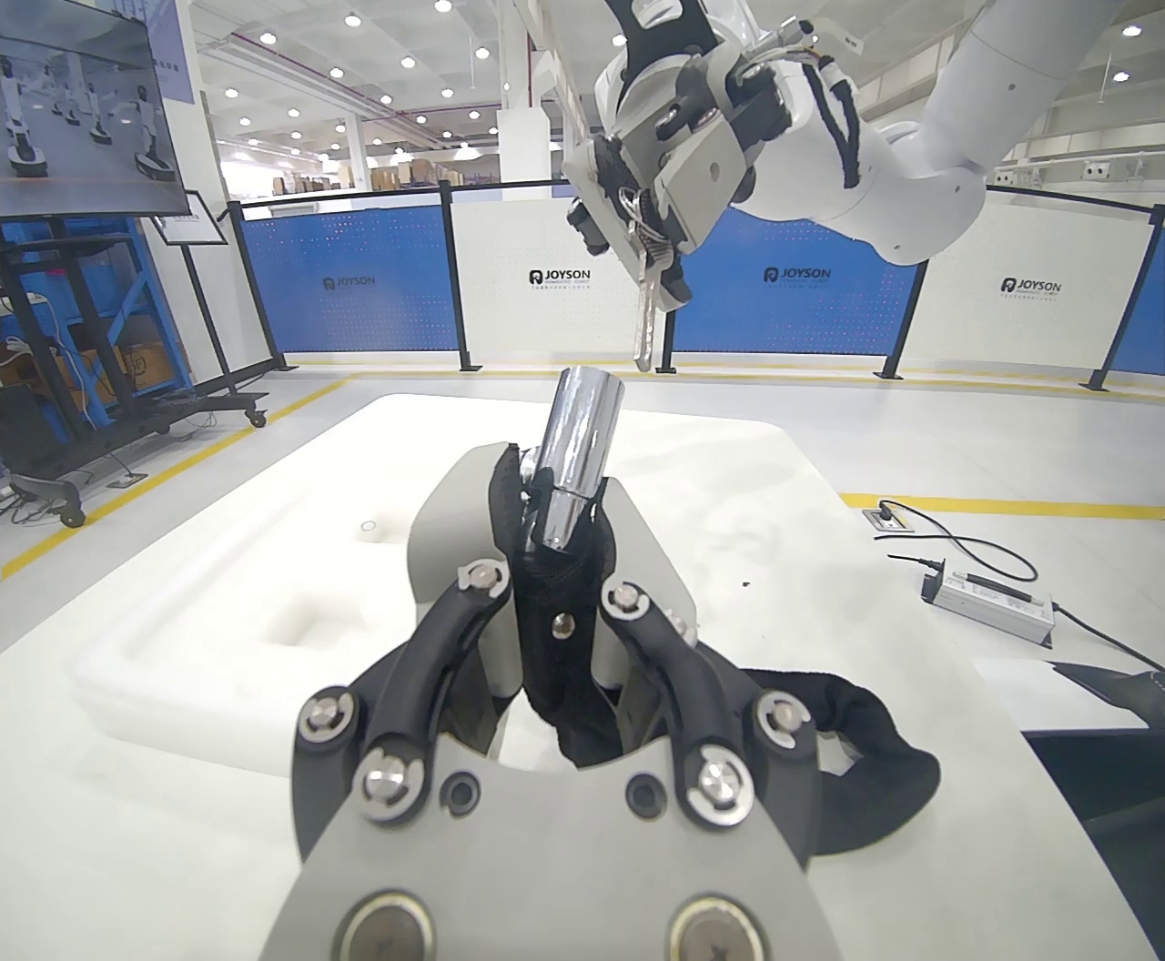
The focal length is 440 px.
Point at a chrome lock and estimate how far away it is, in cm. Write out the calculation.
Position in the image: (576, 446)
Edges: (546, 543), (598, 369)
Apparent size = √((598 - 546)² + (543 - 369)²) = 182 px
Actual size ≈ 5.0 cm
Depth = focal length · actual size / apparent size = 440 · 5.0 / 182 = 12.1 cm
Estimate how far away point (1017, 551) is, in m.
1.254
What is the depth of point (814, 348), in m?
2.830
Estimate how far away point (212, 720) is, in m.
0.177
